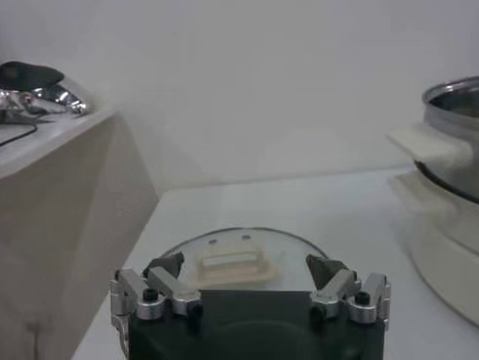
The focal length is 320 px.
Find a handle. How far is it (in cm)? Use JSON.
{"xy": [430, 147], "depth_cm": 29.5}
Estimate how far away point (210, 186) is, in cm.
73.1
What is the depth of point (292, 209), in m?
0.594
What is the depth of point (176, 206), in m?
0.665
